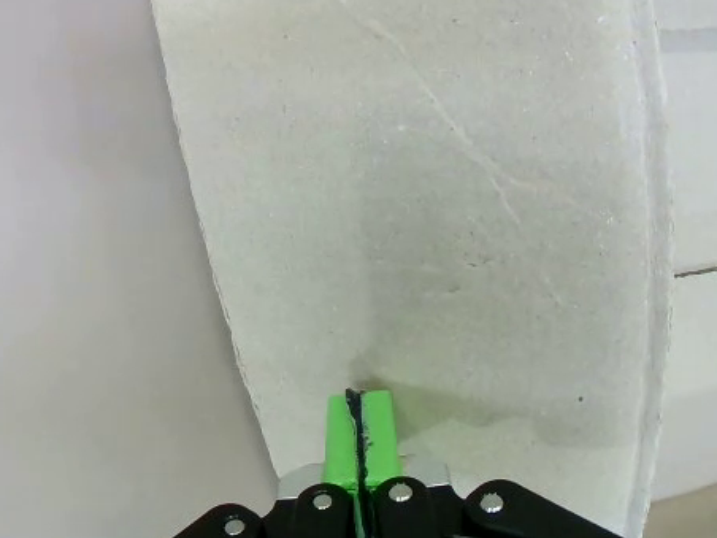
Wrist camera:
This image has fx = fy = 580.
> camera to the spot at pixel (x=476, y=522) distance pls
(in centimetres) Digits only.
9.7
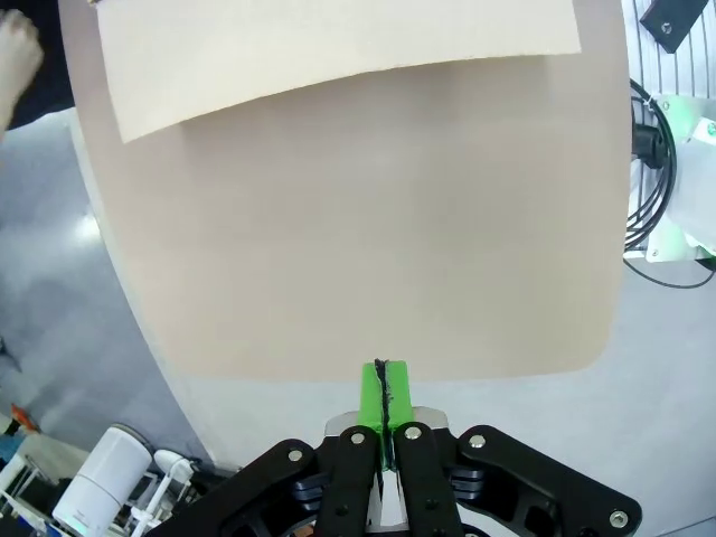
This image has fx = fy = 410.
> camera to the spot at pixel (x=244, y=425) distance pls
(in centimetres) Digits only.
200.4
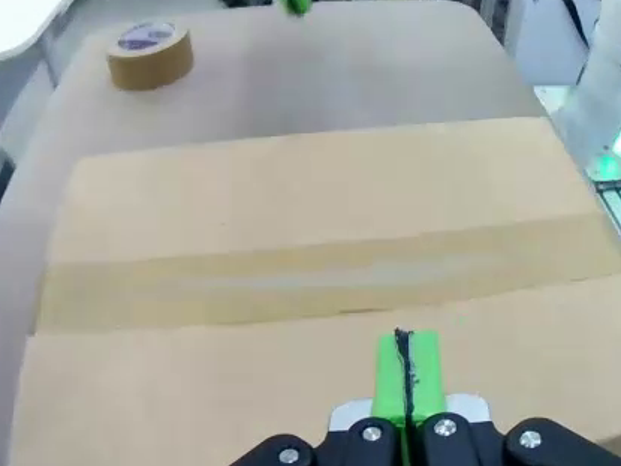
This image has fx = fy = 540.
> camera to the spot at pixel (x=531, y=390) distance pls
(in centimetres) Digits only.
24.2
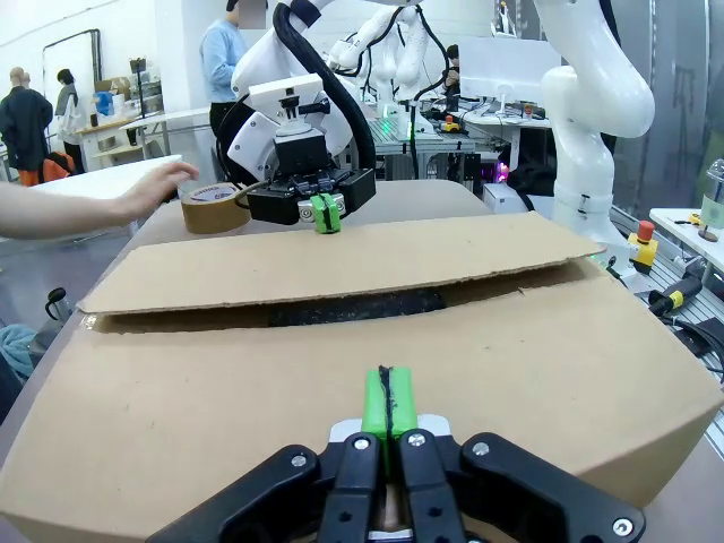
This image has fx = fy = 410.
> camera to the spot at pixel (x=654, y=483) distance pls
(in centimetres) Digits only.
16.2
